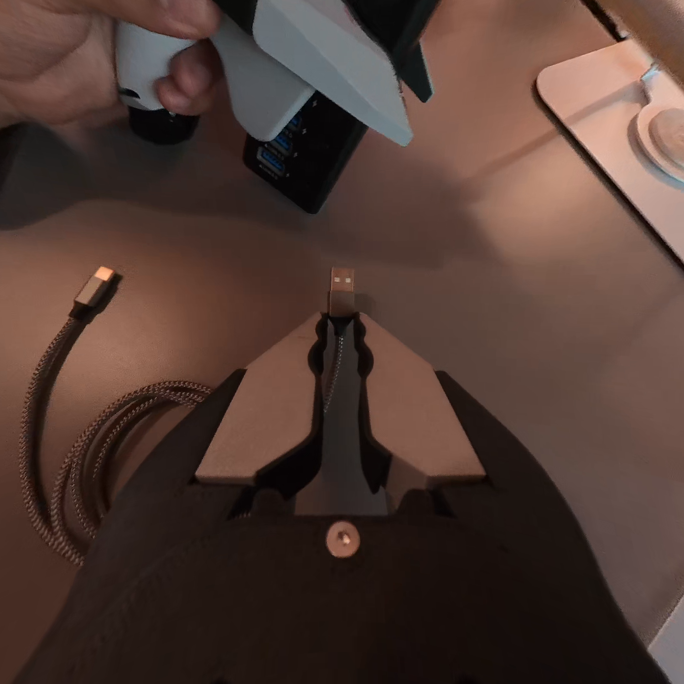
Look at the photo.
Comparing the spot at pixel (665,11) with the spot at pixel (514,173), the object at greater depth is the spot at pixel (514,173).
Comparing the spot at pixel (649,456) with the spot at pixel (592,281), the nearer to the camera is the spot at pixel (649,456).
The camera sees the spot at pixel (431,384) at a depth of 9.0cm.
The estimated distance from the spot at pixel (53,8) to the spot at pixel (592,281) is 30.2cm.
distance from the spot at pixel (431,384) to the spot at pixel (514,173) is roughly 21.0cm
